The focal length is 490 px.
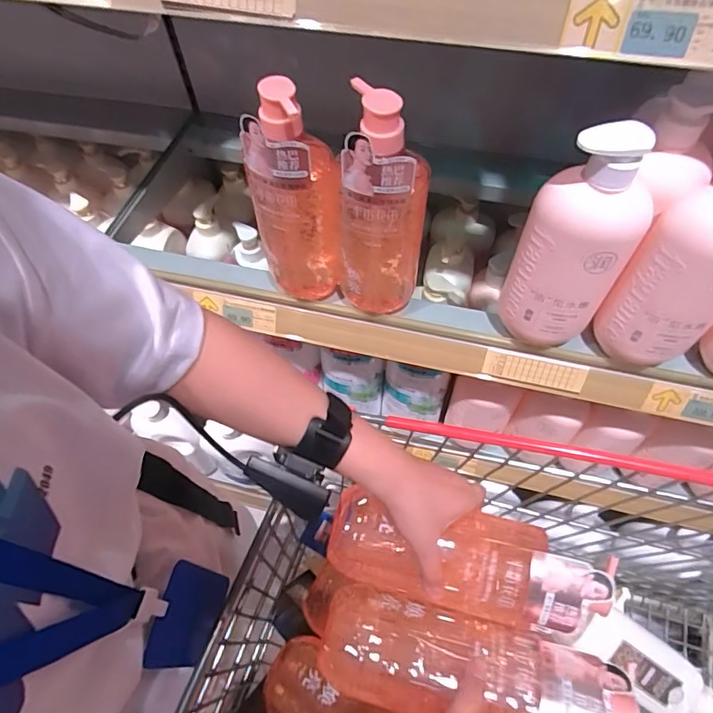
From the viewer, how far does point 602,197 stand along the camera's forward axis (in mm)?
394

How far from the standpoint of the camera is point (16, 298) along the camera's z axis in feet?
0.756

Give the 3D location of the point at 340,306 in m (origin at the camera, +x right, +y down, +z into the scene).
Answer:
(-0.019, -0.059, 0.582)

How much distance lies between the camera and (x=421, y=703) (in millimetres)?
374

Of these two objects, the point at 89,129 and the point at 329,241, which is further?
the point at 89,129

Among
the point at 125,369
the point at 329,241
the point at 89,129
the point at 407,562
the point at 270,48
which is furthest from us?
the point at 89,129

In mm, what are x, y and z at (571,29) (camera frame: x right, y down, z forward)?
(147, -224, 343)

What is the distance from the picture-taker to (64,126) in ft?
2.664

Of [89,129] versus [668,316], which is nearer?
[668,316]

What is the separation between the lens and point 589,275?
0.441 m

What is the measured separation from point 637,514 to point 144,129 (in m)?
1.007

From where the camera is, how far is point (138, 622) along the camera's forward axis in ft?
1.009

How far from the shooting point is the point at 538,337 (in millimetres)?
527

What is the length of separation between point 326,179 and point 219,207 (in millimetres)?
440

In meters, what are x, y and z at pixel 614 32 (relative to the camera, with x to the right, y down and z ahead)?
(0.176, -0.220, 0.341)

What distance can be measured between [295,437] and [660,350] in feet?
1.237

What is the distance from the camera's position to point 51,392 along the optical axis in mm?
240

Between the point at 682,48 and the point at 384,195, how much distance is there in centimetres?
22.5

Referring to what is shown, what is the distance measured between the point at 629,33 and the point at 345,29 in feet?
0.650

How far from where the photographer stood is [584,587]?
0.407 metres

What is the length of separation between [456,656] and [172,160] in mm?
783

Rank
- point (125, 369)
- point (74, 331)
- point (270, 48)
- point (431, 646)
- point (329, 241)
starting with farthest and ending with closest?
1. point (270, 48)
2. point (329, 241)
3. point (431, 646)
4. point (125, 369)
5. point (74, 331)
